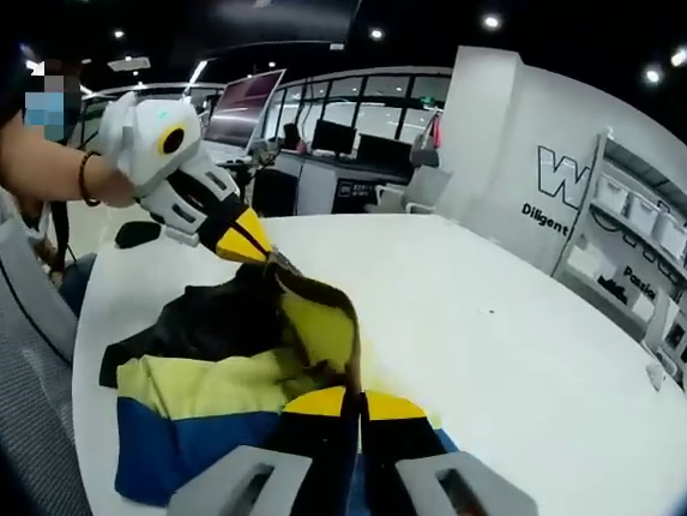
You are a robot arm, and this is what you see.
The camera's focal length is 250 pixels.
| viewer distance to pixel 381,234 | 25.2 in. |
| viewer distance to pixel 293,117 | 203.0 in. |
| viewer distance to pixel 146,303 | 9.6 in. |
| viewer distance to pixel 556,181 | 67.0 in. |
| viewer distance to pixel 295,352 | 8.5 in. |
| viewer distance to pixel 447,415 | 7.7 in. |
